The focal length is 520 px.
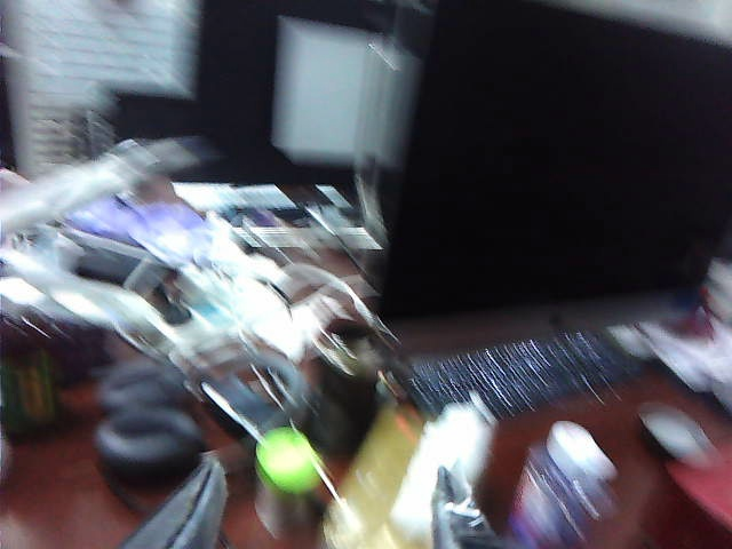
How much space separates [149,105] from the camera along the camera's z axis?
7.602 ft

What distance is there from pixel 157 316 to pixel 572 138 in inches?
24.04

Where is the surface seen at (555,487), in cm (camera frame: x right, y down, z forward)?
(14.0, 16.5, 40.1)

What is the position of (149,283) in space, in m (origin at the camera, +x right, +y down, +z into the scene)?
(-0.357, 0.016, 0.836)

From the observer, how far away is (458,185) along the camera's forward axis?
59.0cm

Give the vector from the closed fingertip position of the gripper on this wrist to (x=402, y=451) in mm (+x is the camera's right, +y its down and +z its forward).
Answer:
(37, 130, 393)

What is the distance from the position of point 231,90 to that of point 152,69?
189.1cm

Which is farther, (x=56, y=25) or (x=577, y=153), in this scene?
(x=56, y=25)

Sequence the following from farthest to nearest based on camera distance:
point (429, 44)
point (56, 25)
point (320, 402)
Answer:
point (56, 25) > point (320, 402) > point (429, 44)

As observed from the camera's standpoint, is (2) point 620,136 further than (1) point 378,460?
Yes

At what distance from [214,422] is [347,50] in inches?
28.31

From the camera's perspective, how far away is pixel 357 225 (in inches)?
44.77

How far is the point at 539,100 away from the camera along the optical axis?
23.06 inches

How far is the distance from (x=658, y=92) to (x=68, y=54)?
2578 millimetres

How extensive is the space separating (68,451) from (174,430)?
12.3 centimetres

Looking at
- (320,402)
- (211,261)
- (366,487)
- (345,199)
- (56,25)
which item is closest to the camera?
(366,487)

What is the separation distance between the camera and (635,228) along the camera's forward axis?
0.750 m

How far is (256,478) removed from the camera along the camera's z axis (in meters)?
0.557

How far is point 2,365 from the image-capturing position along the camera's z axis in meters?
0.518

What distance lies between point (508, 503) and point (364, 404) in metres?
0.192

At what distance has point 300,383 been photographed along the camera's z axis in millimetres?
629

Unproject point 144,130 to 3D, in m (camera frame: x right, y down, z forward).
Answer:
(-1.024, -0.638, 2.349)

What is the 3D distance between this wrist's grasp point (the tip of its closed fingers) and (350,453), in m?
0.527

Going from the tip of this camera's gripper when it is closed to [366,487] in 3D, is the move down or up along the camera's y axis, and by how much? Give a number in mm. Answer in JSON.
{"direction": "down", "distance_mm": 146}

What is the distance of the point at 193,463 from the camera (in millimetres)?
557

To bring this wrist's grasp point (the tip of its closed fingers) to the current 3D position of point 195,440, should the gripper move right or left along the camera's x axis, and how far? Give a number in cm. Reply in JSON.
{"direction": "left", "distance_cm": 17.6}

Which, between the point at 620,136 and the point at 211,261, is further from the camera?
the point at 211,261
